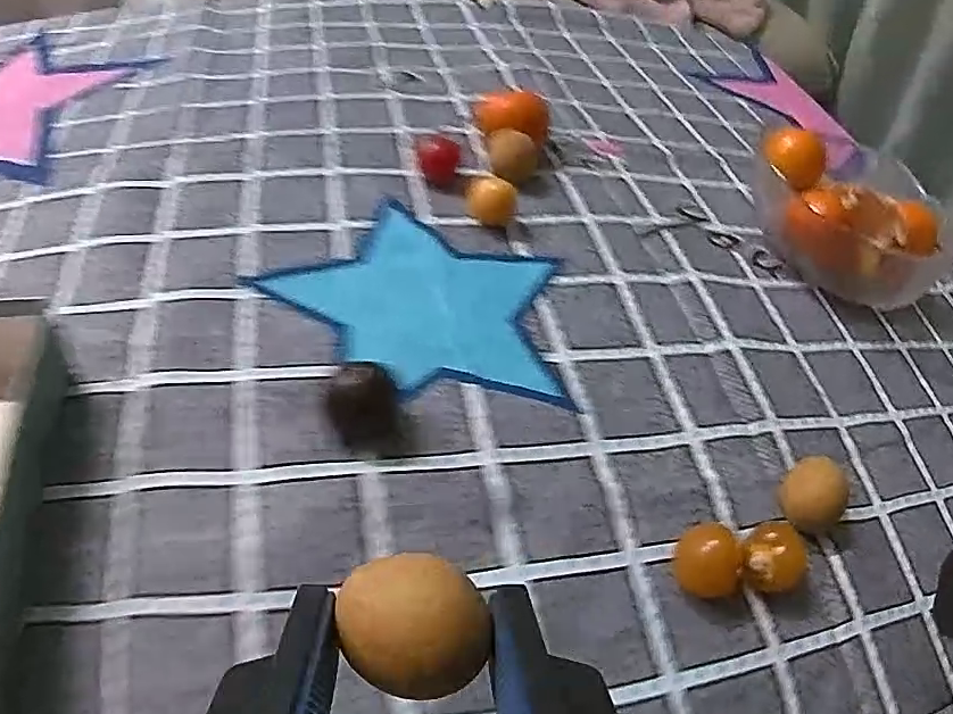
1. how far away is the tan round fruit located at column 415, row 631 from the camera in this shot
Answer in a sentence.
The camera sees the tan round fruit located at column 415, row 631 at a depth of 10.6 cm.
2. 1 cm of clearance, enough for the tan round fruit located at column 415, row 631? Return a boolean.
false
